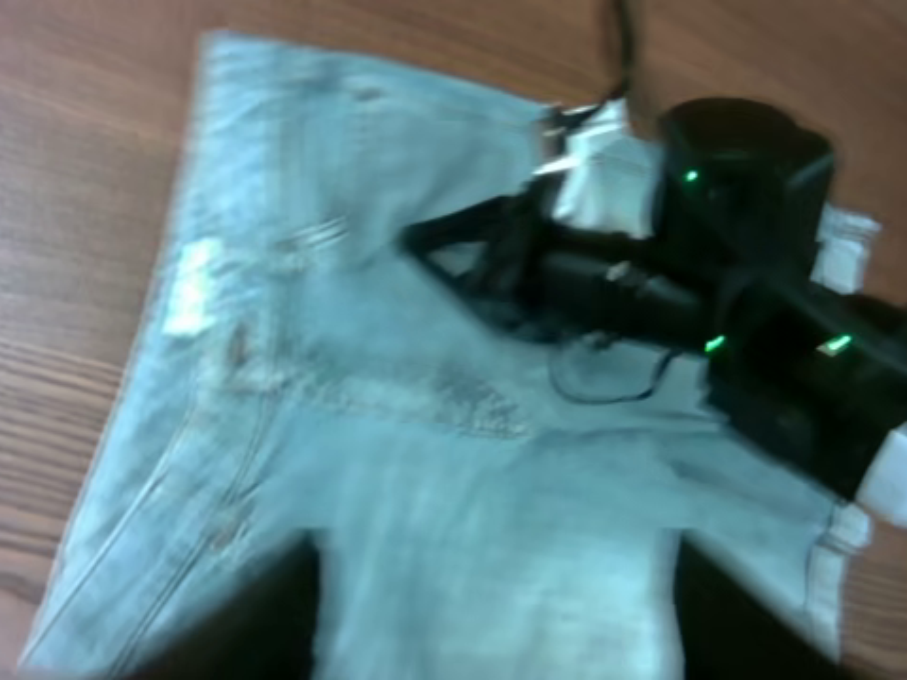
Q: How far should you strafe to line up with the denim located at (331, 408)? (Unit: centimetres)
A: Left 10.0 cm
Q: Teleop check — nudging the hand 50 cm forward, would it still be short of the denim located at (331, 408)? Write 1 for yes and 0 for no.
A: 0
